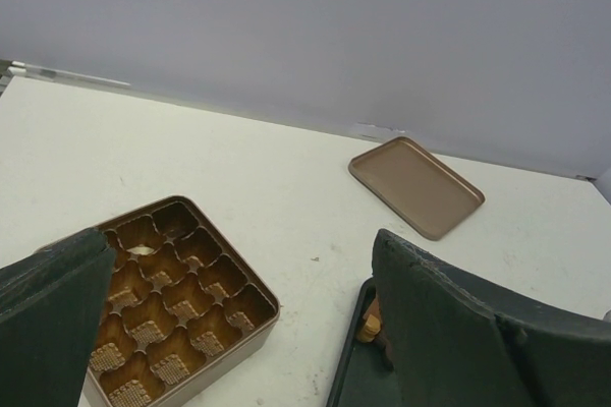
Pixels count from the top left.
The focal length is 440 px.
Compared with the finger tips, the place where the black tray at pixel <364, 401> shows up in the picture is lower.
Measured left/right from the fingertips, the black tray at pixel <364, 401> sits 11.8 cm to the right.
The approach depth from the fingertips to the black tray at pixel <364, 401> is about 3.3 cm.
